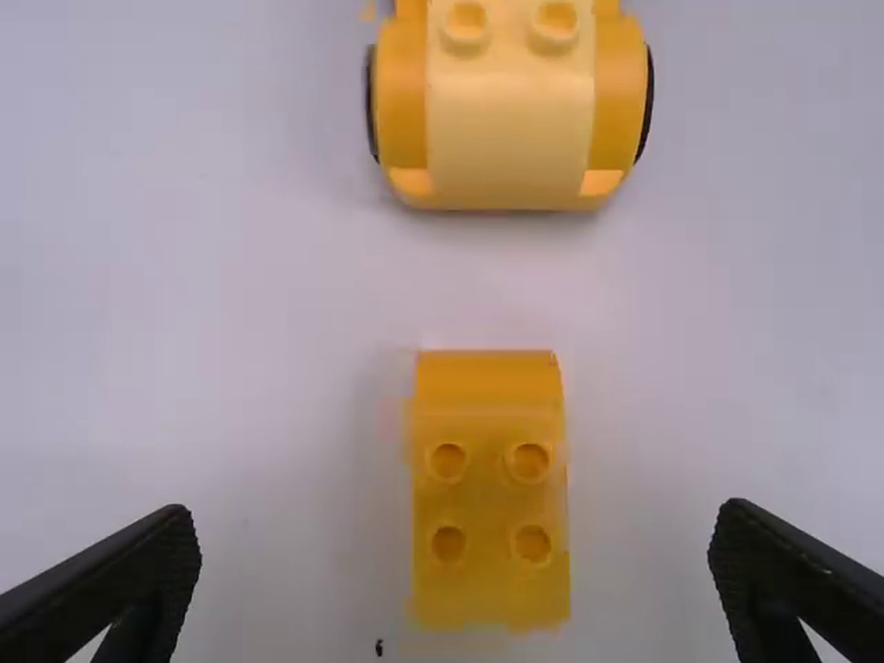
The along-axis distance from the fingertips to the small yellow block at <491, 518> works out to 1.0 centimeters.
